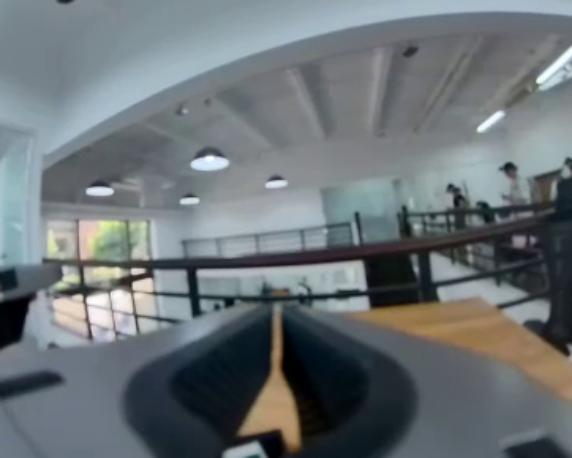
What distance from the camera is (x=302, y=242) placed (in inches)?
264.55

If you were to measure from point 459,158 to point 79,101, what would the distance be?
7584 millimetres

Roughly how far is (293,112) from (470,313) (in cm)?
505.7

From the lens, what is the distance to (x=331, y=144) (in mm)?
6332

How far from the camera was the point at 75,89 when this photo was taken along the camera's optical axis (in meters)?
1.792

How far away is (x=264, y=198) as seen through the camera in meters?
6.878

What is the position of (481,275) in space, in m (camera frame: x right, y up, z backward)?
(0.972, -0.263, -1.021)

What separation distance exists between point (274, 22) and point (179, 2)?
107.2 cm

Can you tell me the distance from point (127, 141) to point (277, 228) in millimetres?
4588

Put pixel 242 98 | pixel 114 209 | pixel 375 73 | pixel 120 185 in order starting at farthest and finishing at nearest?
pixel 114 209 > pixel 120 185 > pixel 242 98 > pixel 375 73

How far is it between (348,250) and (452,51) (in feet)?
13.640

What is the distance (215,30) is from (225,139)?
4632mm

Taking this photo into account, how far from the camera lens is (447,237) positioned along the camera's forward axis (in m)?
1.000

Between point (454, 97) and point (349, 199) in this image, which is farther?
point (349, 199)

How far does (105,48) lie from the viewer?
1.637 meters

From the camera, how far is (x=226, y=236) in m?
7.216

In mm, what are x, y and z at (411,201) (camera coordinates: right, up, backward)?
(3253, 646, -5766)

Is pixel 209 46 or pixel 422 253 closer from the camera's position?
pixel 422 253

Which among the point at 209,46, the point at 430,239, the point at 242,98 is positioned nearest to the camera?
the point at 430,239

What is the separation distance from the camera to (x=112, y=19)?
5.270 ft

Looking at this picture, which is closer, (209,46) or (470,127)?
(209,46)

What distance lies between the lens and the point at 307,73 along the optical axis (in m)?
3.558

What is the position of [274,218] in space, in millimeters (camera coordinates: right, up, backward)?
(-338, 291, -6865)
